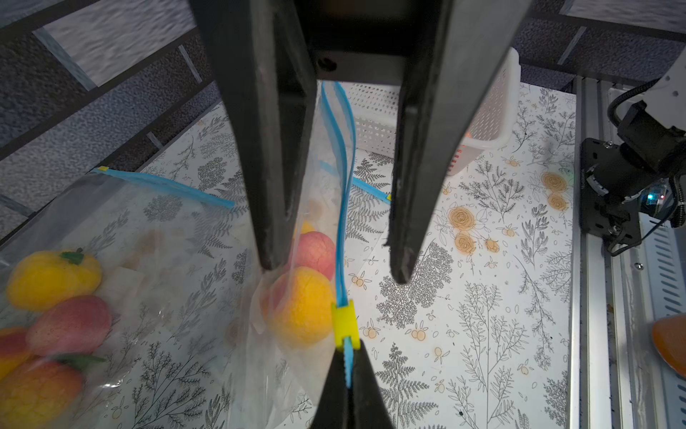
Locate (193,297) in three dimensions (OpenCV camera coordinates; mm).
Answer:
(-208, 107, 326)

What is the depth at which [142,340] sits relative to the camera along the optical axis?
301 mm

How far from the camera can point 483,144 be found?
1.003 feet

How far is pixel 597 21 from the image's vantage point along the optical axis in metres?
0.477

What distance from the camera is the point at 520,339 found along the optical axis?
28.9cm

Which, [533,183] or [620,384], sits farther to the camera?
[533,183]

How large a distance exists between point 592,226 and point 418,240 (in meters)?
0.443

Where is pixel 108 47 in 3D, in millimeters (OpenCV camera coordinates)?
(-381, -247, 383)

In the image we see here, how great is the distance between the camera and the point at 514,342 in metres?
0.288

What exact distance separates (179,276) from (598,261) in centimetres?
58.9

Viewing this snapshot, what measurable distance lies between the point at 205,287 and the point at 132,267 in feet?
0.396

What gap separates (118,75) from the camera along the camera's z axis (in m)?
0.406

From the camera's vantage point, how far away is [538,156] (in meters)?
0.432

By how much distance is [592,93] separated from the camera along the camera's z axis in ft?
1.696

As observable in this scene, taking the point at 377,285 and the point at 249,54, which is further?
the point at 377,285

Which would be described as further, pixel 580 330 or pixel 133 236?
pixel 133 236

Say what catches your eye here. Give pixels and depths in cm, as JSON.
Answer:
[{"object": "zip-top bag", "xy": [282, 371], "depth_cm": 28.0}]

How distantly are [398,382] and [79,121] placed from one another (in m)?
0.586
